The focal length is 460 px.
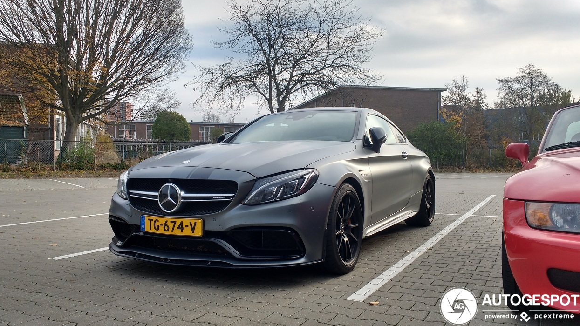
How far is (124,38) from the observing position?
24.0 m

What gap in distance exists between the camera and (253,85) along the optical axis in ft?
84.6

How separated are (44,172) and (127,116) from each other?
336 inches

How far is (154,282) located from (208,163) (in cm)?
106

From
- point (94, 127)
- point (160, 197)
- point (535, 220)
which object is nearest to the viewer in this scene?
point (535, 220)

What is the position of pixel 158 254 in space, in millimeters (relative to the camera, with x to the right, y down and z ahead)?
(-1047, 730, 3683)

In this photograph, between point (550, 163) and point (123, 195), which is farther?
point (123, 195)

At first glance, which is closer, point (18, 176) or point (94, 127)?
point (18, 176)

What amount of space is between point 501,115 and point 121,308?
52.5 meters

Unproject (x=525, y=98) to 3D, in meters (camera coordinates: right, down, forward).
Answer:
(23.74, -6.50, 46.92)

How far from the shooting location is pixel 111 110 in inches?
1081

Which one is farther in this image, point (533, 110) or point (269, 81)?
point (533, 110)

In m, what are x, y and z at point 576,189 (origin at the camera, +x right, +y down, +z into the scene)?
(1.48, 0.14, 2.42)

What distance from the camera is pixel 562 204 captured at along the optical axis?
7.93ft

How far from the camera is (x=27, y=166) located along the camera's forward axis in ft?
65.5

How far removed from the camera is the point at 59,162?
68.6ft

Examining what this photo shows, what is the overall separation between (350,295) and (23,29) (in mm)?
23406

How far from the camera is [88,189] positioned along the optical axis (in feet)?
49.1

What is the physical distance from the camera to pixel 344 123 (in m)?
4.99

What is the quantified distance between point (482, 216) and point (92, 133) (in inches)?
1190

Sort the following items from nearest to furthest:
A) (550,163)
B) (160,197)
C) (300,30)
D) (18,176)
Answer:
(550,163) → (160,197) → (18,176) → (300,30)

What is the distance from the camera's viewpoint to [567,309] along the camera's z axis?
2.37 metres

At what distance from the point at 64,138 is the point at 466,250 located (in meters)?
24.3
